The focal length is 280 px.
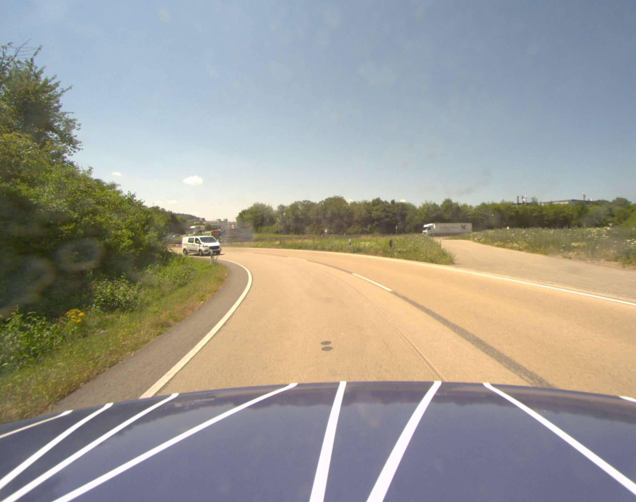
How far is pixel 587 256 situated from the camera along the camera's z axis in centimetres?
1227

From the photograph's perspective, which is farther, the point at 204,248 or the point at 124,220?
the point at 204,248

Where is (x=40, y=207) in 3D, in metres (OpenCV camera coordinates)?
(-7.83, -1.27, 8.76)

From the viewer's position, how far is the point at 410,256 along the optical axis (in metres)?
16.1

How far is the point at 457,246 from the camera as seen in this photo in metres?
27.5

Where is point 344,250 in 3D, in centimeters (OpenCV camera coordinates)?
(243, -10, 2369)

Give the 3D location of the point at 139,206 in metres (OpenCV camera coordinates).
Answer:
(-9.67, -2.45, 16.31)

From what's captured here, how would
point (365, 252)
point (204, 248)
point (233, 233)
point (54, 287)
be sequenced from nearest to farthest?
point (54, 287) → point (365, 252) → point (204, 248) → point (233, 233)

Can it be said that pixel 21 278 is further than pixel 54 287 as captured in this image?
No

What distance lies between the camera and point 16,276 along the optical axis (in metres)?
7.50

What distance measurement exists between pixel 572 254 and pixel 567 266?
503cm

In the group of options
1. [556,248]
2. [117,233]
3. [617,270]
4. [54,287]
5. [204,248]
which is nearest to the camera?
[54,287]

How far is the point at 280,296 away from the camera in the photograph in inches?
334

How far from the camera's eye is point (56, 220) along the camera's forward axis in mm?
9102

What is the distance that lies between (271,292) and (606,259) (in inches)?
548

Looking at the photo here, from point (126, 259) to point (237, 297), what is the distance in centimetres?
629

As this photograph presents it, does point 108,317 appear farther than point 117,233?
No

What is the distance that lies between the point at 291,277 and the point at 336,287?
3408 millimetres

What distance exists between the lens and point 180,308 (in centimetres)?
785

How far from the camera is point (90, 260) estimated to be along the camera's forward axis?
1018 centimetres

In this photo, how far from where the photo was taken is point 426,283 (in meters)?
9.14

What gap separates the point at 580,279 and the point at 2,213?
54.4ft

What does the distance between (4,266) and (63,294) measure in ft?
4.48
